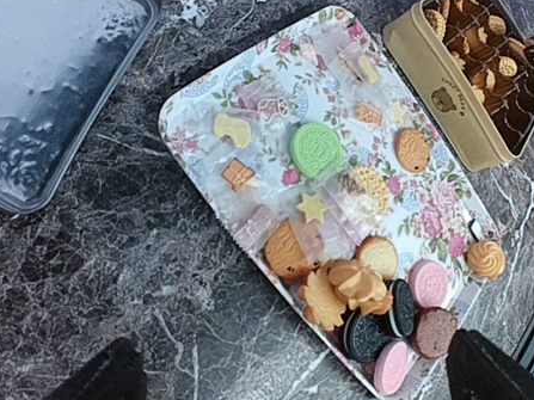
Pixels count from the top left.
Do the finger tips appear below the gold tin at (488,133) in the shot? Yes.
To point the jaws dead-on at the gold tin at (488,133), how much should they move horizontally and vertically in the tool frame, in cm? In the gripper's frame, pointing the fingers straight at the gold tin at (488,133) calls for a shift of 18.5 centimetres right and 4.9 centimetres down.
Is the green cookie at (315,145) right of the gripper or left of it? My answer: right.
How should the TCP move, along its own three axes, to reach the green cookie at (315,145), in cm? Shift 1.7 centimetres right, 3.8 centimetres down and 21.7 centimetres forward.
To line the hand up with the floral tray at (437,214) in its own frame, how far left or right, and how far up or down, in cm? The alignment correction needed for the floral tray at (437,214) in the gripper's frame is 13.4 centimetres right and 11.7 centimetres down.
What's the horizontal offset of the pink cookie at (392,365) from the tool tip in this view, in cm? That's 7.6 centimetres right.
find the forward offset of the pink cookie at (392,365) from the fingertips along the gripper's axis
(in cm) Close to 11.9 centimetres.
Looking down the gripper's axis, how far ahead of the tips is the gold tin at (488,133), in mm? 270 millimetres from the fingertips.
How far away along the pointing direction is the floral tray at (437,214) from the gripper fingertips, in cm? It's 23.9 centimetres.
